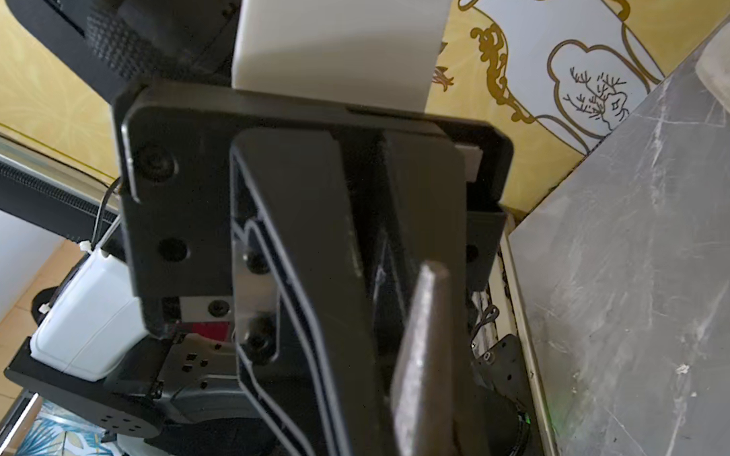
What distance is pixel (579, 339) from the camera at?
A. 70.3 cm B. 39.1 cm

B

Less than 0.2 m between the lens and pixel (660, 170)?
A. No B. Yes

A

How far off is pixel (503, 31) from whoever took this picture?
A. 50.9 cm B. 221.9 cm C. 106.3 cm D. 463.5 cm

A

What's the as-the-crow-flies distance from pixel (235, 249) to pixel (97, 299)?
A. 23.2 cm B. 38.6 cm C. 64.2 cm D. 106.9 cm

A

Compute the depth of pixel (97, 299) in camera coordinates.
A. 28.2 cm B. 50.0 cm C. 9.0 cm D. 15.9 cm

A

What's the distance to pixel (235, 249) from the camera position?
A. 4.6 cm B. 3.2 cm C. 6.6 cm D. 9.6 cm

D

